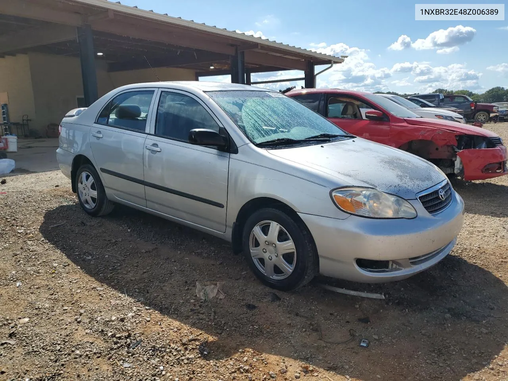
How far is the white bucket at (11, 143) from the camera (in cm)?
928.1
